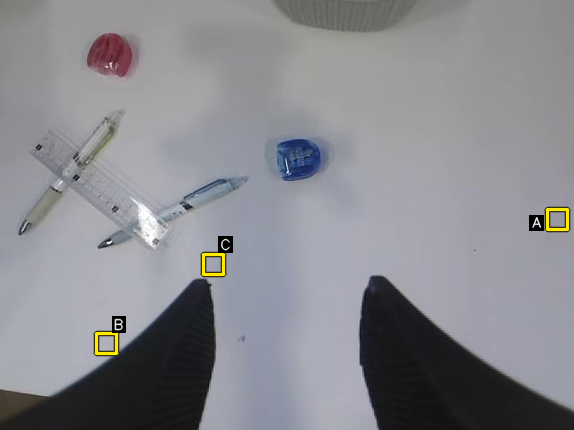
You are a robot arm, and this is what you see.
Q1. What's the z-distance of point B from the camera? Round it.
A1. Roughly 0.41 m

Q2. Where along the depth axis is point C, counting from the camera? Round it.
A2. Roughly 0.41 m

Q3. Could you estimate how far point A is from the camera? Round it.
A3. Roughly 0.40 m

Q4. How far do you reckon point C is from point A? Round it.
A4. Roughly 0.31 m

